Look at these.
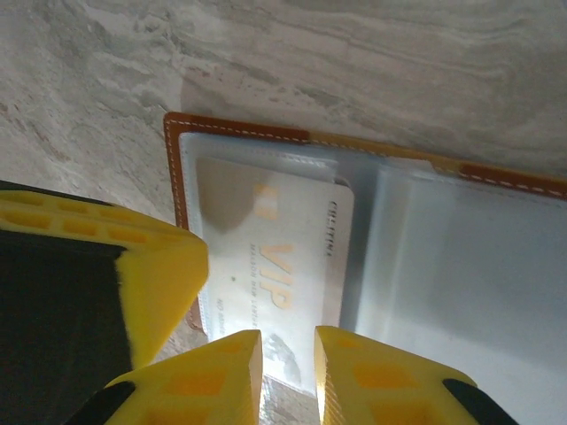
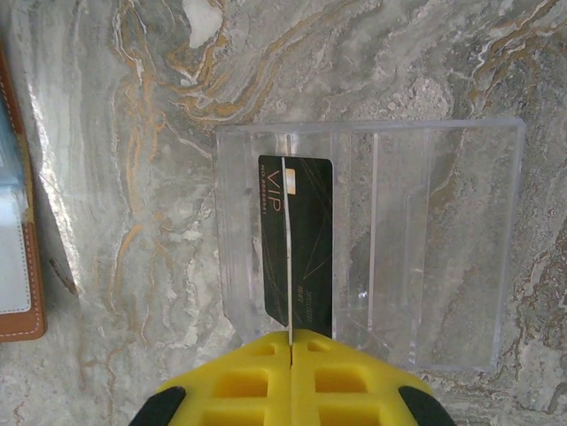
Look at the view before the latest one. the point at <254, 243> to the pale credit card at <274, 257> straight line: 0.01 m
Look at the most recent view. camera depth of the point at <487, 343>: 0.22 m
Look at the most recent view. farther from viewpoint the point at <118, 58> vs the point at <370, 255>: the point at <370, 255>
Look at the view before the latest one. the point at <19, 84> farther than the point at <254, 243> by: 0.05 m
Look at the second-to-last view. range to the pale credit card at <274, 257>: 0.12 m
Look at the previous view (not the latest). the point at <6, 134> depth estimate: 0.21 m
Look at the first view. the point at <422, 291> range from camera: 0.11 m
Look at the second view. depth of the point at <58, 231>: 0.18 m
